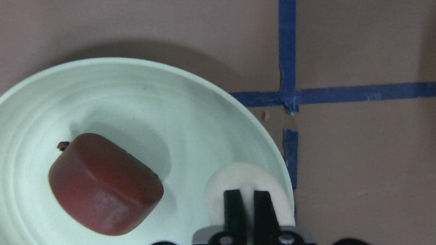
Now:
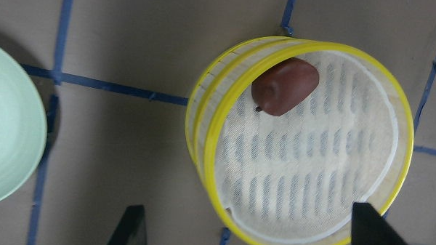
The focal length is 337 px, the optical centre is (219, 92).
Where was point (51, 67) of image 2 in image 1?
[278, 87]
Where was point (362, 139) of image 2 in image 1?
out of view
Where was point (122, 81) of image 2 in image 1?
[400, 77]
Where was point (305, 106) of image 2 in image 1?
out of view
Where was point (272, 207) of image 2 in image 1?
out of view
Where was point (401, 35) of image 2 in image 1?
out of view
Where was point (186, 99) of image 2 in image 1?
out of view
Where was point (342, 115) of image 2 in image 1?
out of view
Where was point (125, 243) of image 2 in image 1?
on the gripper
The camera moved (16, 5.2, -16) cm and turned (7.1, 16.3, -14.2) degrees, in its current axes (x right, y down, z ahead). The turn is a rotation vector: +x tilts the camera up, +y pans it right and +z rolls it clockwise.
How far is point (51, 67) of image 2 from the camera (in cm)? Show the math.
In image 1: (278, 87)
Lens distortion: small
Without the rotation = (278, 87) rotated by (-7.1, -16.3, 14.2) degrees = (177, 131)
Disparity in x = 177 - 51 = 126 px
Pixels from centre = 177 - 219 = -42 px
Depth = (focal length · move right - pixels from centre · move ahead) / disparity = (337 · 16 - (-42) · (-16)) / 126 = (5392 - 672) / 126 = 4720 / 126 = 37.5 cm
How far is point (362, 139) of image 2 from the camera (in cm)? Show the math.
In image 1: out of view, so can't triangulate
Depth ≈ 37.9 cm
